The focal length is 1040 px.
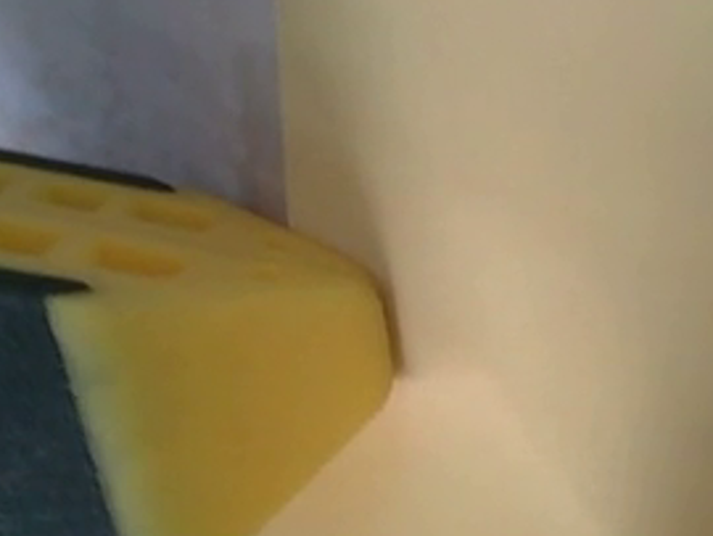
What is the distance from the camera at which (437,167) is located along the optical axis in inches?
4.36

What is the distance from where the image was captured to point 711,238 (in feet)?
0.277

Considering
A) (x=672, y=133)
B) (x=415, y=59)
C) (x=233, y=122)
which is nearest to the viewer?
(x=672, y=133)

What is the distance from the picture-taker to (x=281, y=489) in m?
0.113

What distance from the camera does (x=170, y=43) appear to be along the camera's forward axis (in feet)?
0.490

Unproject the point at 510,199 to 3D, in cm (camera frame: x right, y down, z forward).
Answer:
(1.6, -0.7, 10.3)

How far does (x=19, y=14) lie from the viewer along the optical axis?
0.190m

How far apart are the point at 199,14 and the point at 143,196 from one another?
0.087ft

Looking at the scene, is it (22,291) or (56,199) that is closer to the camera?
(22,291)

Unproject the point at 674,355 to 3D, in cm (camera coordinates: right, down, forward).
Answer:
(2.9, 0.8, 9.1)

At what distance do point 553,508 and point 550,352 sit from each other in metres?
0.018

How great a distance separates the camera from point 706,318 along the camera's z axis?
8.7 cm

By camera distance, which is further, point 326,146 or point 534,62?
point 326,146

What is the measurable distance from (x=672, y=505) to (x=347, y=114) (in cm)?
5.7

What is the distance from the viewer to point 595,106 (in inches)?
3.58

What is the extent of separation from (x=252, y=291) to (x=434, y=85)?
2.8 centimetres

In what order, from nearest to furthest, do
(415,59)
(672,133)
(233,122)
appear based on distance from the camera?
(672,133)
(415,59)
(233,122)

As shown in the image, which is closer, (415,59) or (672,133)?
(672,133)

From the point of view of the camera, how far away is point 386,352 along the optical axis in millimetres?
124

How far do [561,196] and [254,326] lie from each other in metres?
0.034

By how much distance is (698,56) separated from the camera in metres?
0.081

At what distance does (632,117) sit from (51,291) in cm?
5.4

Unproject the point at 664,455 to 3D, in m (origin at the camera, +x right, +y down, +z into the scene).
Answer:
(0.029, 0.018, 0.095)
